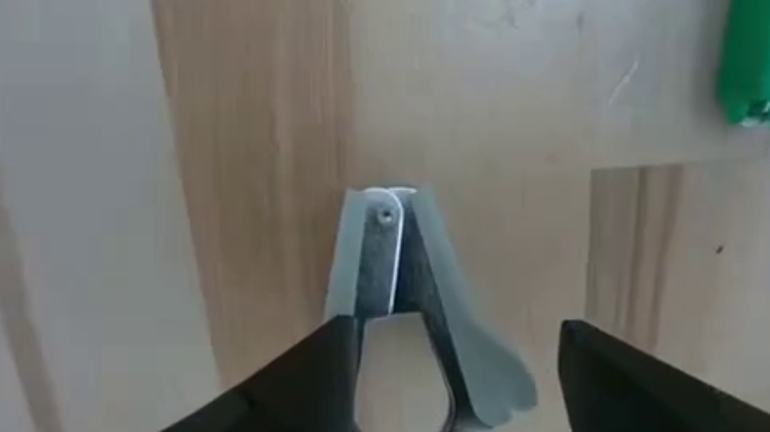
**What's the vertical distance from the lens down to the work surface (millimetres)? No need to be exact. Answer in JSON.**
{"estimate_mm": 118}

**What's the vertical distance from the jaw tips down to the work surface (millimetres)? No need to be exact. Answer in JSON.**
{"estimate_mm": 22}

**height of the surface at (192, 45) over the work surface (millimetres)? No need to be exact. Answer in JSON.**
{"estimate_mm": 0}

